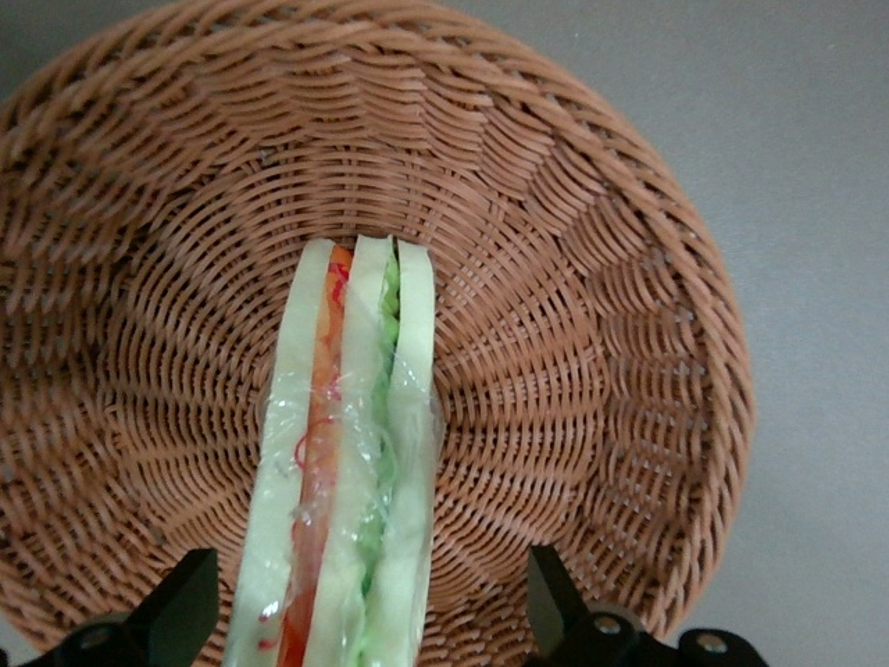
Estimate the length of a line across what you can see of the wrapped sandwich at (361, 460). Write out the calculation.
Physical span ≈ 5.2 cm
Edge pixels: (260, 443), (436, 473)
Apparent span = √((436 − 260)² + (473 − 443)²) = 179 px
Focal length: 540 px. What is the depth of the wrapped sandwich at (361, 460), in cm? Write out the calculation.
Depth = focal length × physical span / apparent span = 540 × 5.2 / 179 = 15.7 cm
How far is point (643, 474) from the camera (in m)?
0.215
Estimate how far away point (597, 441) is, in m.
0.230
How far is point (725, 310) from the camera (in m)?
0.174
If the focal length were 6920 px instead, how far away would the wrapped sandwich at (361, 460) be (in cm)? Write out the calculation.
Depth = focal length × physical span / apparent span = 6920 × 5.2 / 179 = 201.0 cm
